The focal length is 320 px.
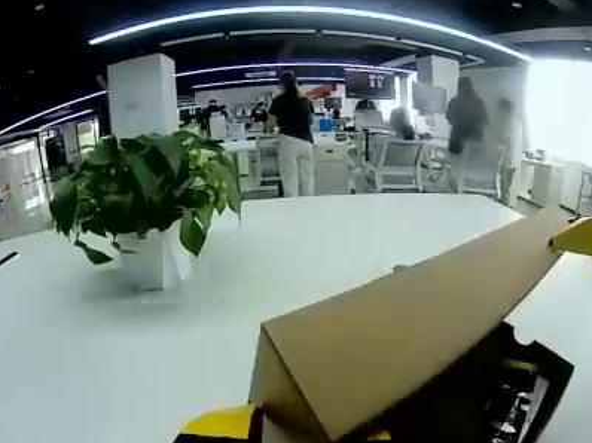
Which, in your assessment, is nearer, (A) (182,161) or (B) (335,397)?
(B) (335,397)

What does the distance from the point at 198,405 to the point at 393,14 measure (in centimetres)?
442.5

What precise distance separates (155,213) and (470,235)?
745 millimetres

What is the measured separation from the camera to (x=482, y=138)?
2560 mm

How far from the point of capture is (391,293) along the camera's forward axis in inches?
4.15

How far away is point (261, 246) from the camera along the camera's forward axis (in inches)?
28.21

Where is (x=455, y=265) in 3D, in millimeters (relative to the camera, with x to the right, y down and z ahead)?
(70, 18, 124)

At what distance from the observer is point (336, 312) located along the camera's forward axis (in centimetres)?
9.6

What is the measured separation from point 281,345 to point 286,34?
17.222 ft

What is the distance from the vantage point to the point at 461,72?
471.2 centimetres

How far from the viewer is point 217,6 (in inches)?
124.63

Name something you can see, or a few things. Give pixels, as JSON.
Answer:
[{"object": "potted green plant", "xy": [150, 195]}, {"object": "white round desk", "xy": [20, 381]}]

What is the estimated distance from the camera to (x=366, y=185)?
298.2 cm

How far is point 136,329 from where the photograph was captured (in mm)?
430

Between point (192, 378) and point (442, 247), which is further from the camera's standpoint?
point (442, 247)

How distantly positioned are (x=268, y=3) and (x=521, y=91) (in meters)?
3.95

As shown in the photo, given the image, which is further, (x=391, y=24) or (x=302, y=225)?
(x=391, y=24)

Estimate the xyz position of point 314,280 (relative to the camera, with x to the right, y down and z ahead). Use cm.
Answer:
(3.4, 10.7, 56.4)
